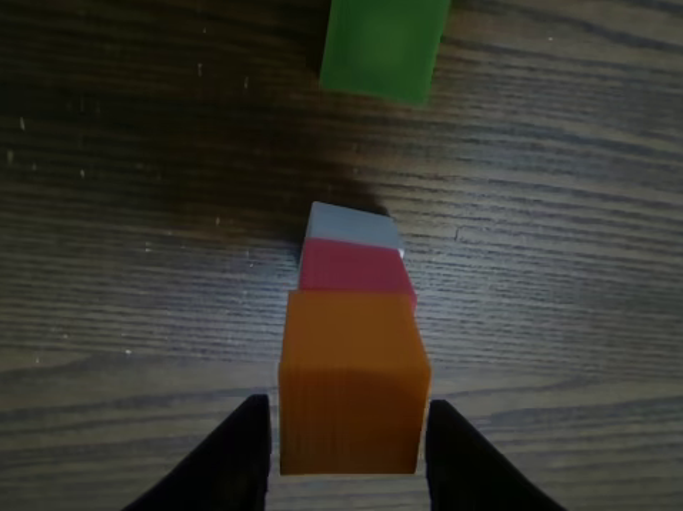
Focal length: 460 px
Measure the width of the orange cube at pixel column 353, row 368 from the image. Answer in inches.
Answer:
1.0 in.
the green cube at pixel column 385, row 33 vs the orange cube at pixel column 353, row 368, which is further away
Answer:
The green cube.
